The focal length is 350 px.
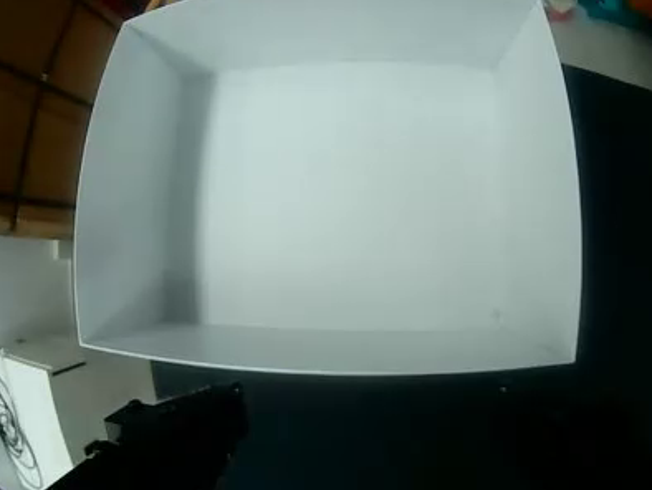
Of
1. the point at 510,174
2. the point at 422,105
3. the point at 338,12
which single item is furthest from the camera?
the point at 422,105

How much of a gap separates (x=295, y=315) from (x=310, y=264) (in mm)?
54

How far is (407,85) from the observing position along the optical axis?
345mm

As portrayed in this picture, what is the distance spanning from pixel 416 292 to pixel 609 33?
1.619 meters

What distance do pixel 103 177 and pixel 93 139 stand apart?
36mm

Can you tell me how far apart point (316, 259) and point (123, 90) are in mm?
258

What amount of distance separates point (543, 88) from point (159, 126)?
372 millimetres

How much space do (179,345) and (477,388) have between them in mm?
292

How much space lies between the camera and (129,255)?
0.999 ft

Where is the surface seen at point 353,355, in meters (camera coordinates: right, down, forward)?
(0.019, 0.080, 0.244)

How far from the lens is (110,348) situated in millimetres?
224

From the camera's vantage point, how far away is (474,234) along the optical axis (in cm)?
33.0

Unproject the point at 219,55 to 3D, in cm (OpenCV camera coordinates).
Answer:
(-12.3, -21.0, 33.6)

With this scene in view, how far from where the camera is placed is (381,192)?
0.343 m

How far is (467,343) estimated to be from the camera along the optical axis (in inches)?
10.43

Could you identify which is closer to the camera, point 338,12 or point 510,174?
point 338,12

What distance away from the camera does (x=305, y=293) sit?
0.348 meters

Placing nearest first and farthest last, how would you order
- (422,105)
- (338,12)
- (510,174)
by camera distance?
(338,12) → (510,174) → (422,105)

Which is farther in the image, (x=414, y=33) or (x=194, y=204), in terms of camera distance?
(x=194, y=204)

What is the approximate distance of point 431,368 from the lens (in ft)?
0.672

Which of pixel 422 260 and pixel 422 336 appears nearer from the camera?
pixel 422 336

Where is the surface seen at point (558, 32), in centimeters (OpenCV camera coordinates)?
(88.4, -87.8, 97.3)

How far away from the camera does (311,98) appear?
357mm
